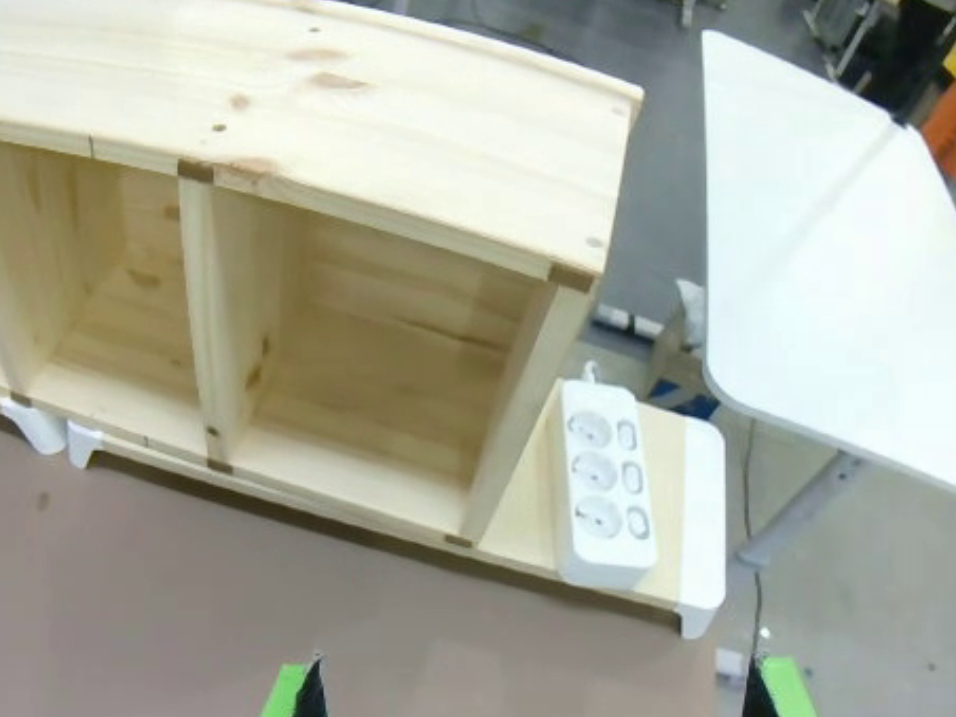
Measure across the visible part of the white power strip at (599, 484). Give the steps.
Actual size ≈ 7.3 cm
Edge pixels: (557, 484), (648, 484)
Size in the image = 648 - 557 = 91 px
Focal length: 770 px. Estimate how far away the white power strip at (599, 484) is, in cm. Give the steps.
Depth = focal length · actual size / size in the image = 770 · 7.3 / 91 = 61.8 cm
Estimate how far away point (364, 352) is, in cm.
63.1
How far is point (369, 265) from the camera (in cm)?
60.0
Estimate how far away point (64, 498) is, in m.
0.560
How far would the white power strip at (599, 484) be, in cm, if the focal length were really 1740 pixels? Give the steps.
Depth = focal length · actual size / size in the image = 1740 · 7.3 / 91 = 139.6 cm
